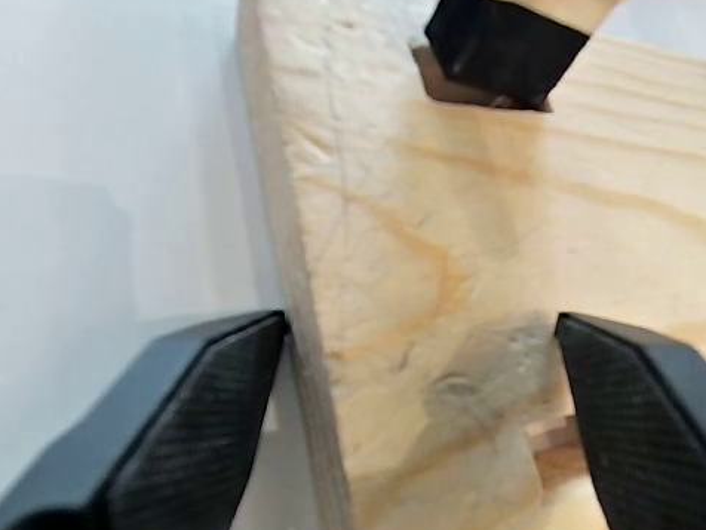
<question>Where along the depth axis is the spot at (254, 319), counting from the camera? Reply in plain English.</question>
<answer>Depth: 8.5 cm.</answer>
<question>What's the z-distance of the spot at (166, 116) from the camera? Reply in plain English.</question>
<answer>11.2 cm from the camera.</answer>
<question>Quick one: depth of the spot at (214, 54)? Reply in plain English.</question>
<answer>12.4 cm or so.</answer>
